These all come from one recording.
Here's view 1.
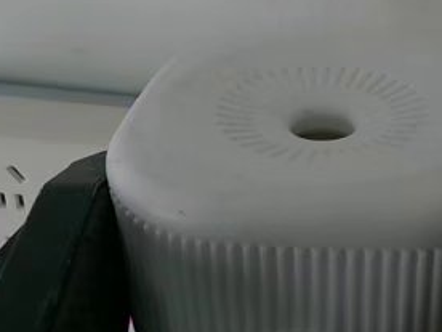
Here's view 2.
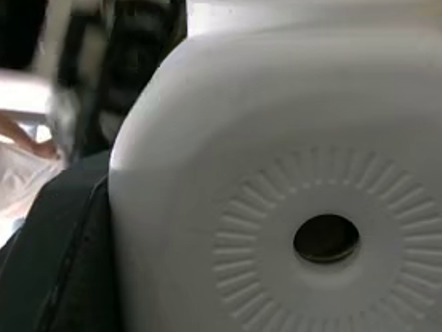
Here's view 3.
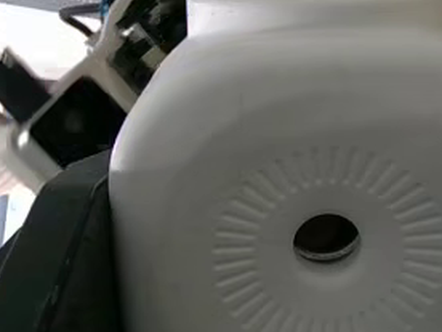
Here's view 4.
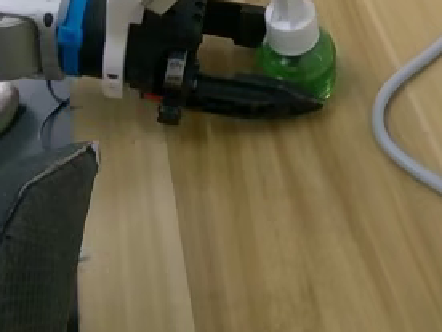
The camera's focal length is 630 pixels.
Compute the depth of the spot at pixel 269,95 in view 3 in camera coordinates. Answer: 0.072 m.
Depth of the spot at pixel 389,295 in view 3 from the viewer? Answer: 0.082 m.
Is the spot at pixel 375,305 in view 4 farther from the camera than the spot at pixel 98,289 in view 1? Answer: Yes.
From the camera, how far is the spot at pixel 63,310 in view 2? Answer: 0.065 m.
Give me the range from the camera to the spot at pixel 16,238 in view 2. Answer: 0.074 m.
